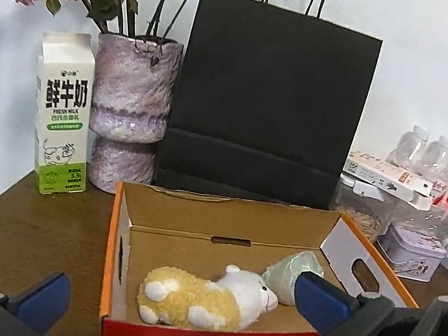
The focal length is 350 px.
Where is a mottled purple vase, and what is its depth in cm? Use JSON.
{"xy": [136, 73], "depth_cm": 45.0}
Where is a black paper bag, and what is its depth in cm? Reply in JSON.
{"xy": [272, 87], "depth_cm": 44.3}
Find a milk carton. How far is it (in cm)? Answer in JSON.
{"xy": [68, 64], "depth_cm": 43.0}
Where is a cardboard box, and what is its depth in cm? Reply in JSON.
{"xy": [193, 232], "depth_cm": 47.9}
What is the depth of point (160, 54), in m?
0.439
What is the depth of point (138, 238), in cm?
45.4
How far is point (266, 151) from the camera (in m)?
0.477
